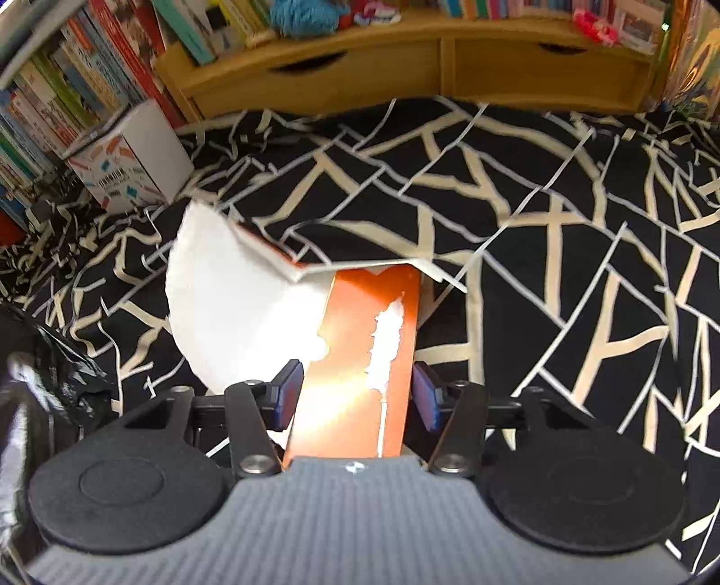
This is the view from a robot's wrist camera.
Along the camera's viewing axis, the surface at column 574, row 209 is 20.3 centimeters out.
The camera is separated from the surface at column 601, row 181 by 20.7 centimeters.
Measured from the camera, the surface at column 400, row 256 is 20.9 centimeters away.
The scene depth at the surface at column 298, row 210 is 24.2 centimeters.
Relative to the camera, the surface at column 420, row 64 sits at a depth of 23.8 centimeters.
Measured in 3D, the distance from the surface at column 298, row 210 to the surface at column 400, row 256 is 8.7 centimeters.
The scene depth at the surface at column 187, row 60 is 23.7 centimeters.
The camera's distance to the surface at column 92, row 292 comes out to 24.2 centimeters.
